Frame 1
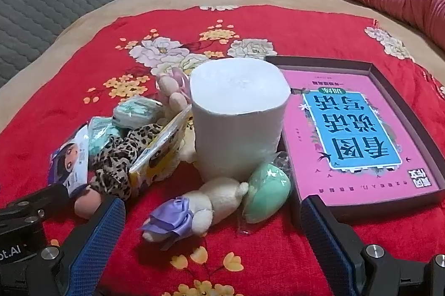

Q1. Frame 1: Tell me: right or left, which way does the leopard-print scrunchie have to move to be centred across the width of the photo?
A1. right

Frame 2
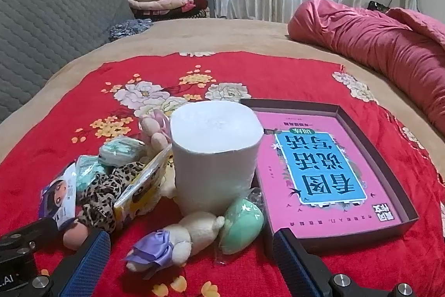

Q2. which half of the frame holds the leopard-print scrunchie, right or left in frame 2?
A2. left

